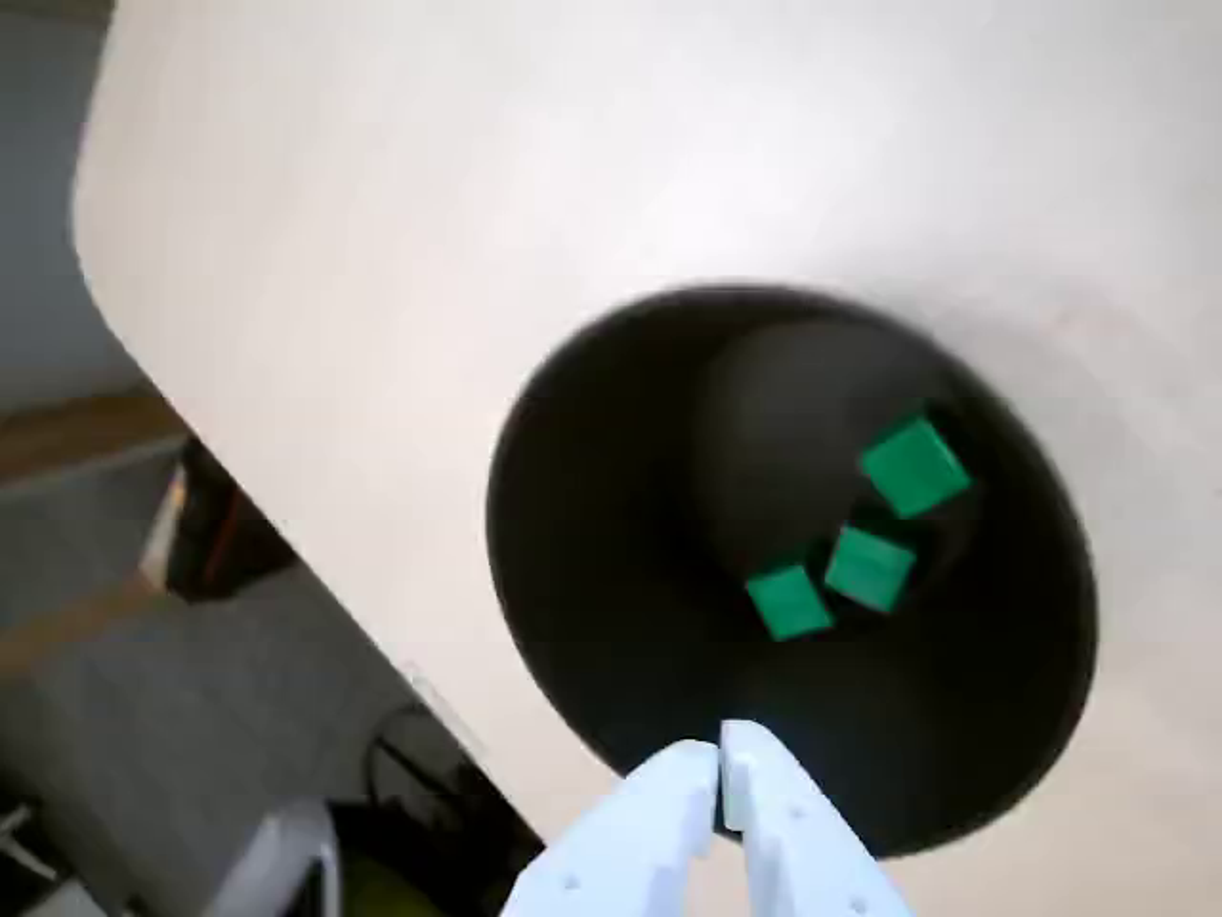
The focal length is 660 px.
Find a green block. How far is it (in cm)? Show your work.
Pixel: (913, 469)
Edges: (892, 436), (936, 503)
Span in pixels = sqrt((936 - 892)**2 + (503 - 436)**2) = 80 px
True span ~ 2.2 cm
Distance = focal length * true span / span in pixels = 660 * 2.2 / 80 = 18.2 cm
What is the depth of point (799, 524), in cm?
22.9
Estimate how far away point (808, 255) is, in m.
0.203
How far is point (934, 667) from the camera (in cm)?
18.4
